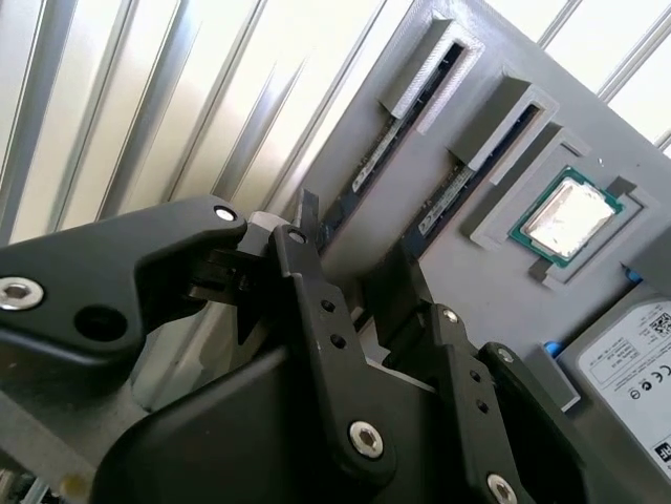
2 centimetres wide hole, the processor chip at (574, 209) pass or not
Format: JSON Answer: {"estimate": false}
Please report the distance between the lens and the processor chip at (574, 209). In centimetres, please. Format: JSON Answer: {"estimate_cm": 17.8}
